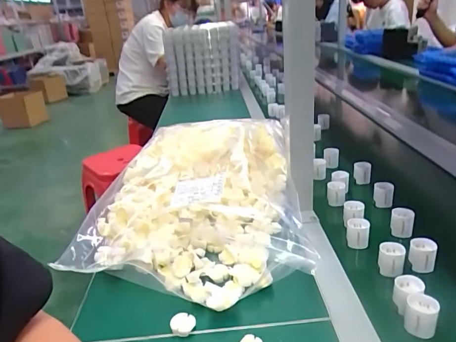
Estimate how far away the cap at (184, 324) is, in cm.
41.8
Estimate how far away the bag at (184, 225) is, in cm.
58.3
